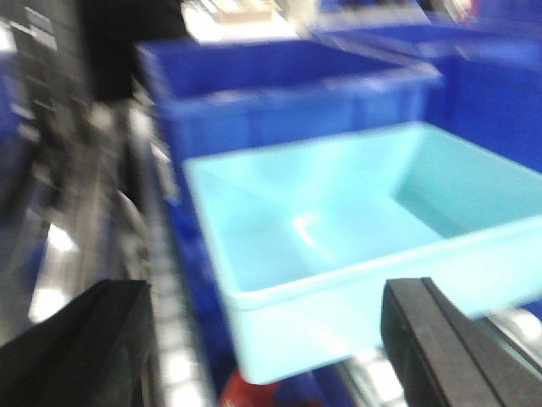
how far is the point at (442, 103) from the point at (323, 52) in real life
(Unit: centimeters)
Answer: 27.1 centimeters
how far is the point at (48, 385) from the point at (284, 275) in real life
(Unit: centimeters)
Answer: 39.3 centimeters
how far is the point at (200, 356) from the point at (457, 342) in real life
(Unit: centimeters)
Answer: 35.3 centimeters
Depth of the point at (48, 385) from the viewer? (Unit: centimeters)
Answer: 7.7 centimeters
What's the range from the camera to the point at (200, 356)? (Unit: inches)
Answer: 15.8 inches
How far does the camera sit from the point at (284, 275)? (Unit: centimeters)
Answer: 45.9 centimeters
